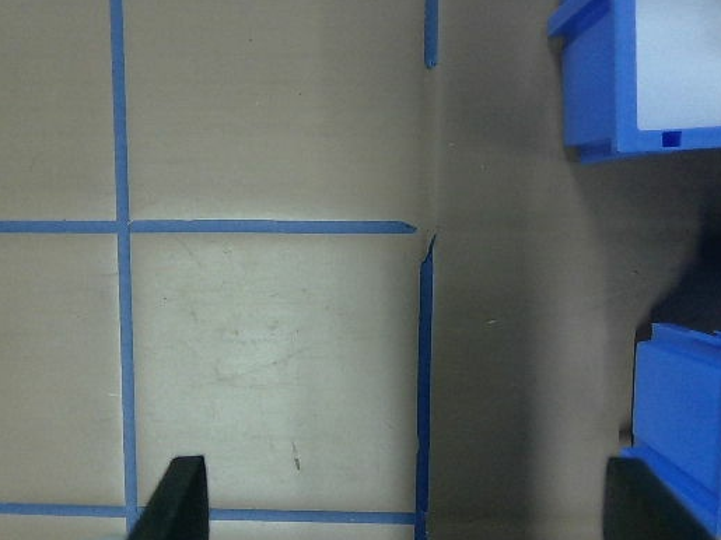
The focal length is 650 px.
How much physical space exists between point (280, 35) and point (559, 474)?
409 mm

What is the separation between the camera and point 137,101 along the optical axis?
0.498 m

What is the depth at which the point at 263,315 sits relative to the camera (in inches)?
20.30

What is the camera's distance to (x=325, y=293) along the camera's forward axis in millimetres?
513

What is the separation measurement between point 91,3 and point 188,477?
46.9cm

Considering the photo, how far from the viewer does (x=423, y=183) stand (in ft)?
1.645

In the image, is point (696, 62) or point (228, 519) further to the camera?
point (228, 519)

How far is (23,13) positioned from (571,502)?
0.580m

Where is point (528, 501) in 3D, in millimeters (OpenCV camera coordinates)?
(135, 187, 529)

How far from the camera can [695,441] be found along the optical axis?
0.416 meters

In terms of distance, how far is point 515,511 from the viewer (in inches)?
20.85

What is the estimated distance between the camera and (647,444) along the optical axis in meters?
0.485

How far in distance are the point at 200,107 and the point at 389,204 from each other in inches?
6.51

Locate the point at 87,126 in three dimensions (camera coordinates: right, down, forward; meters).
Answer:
(-0.214, -0.113, 0.501)

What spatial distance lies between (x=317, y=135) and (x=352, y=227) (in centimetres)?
7.6

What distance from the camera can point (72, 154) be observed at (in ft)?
1.652

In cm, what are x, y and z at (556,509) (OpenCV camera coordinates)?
(15.8, 19.4, 52.9)

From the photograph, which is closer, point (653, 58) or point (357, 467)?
point (653, 58)

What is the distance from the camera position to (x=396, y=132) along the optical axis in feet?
1.632

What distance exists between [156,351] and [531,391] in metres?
0.302
